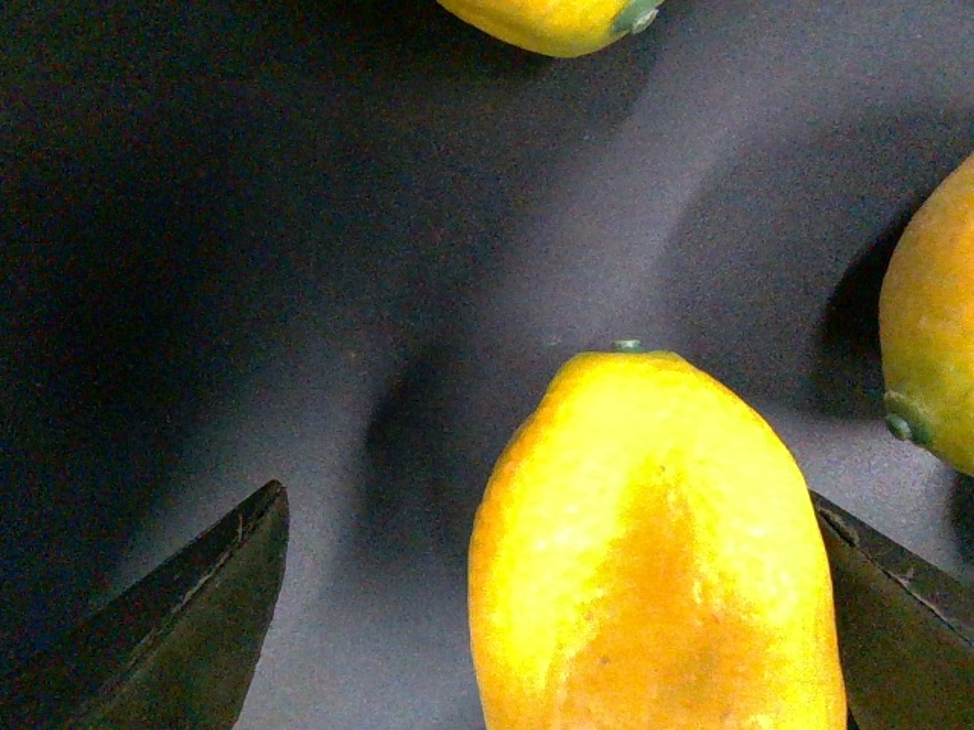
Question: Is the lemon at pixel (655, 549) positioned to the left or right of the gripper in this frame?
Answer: Right.

